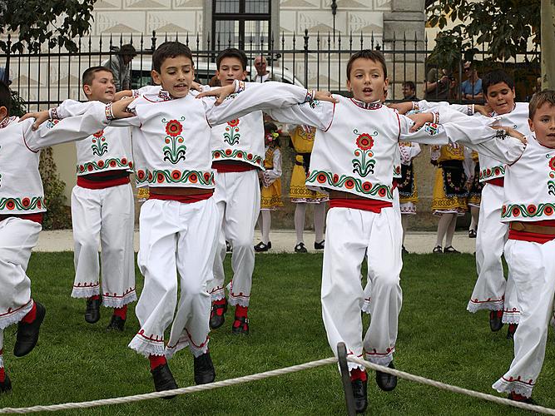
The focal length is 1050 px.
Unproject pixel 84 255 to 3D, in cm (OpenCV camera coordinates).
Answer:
(-158, 38, 863)

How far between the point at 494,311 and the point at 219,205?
239 cm

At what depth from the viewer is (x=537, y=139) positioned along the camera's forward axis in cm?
650

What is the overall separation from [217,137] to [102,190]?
1.05 meters

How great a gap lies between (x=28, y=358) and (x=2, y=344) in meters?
0.92

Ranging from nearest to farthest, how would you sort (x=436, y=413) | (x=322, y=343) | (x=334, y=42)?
(x=436, y=413) → (x=322, y=343) → (x=334, y=42)

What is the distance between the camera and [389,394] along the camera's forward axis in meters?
6.49

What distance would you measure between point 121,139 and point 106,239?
84cm

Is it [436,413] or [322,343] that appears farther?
[322,343]

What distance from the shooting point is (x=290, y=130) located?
13.0 m

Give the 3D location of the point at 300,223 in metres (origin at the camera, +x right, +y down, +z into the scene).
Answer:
(0.29, 0.19, 13.22)

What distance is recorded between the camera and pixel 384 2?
65.0 ft

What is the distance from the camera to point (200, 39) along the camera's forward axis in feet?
65.4

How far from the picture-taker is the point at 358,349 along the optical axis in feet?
20.6

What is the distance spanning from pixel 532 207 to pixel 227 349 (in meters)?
2.52

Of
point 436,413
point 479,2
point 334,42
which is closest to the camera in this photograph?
point 436,413

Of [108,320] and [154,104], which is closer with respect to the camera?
[154,104]

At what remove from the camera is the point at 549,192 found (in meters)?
6.36

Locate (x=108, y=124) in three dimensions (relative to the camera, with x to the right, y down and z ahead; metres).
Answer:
(-1.03, -0.51, 6.47)

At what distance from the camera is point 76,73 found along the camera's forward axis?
1948cm

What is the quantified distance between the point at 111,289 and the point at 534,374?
12.6 feet

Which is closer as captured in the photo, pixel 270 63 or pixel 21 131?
pixel 21 131

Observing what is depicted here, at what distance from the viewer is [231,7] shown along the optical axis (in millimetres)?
20491
